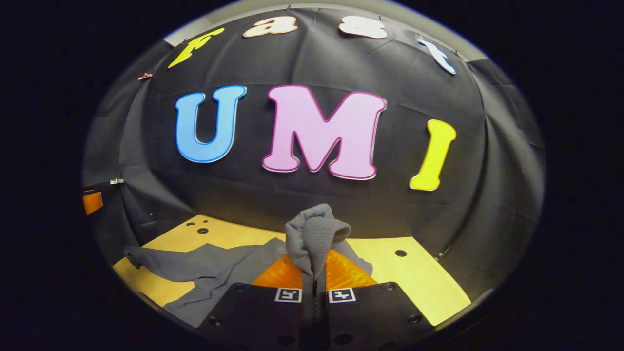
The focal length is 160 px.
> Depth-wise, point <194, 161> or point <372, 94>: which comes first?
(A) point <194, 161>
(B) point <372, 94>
B
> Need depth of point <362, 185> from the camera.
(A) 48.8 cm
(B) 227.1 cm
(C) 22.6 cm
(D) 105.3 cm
A
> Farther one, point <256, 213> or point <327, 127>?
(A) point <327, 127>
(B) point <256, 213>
B
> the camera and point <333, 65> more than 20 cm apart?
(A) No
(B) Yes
B
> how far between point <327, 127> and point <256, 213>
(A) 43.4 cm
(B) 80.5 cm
A
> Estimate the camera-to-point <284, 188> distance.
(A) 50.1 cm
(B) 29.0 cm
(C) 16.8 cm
A
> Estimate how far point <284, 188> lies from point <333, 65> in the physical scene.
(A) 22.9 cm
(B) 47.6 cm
B
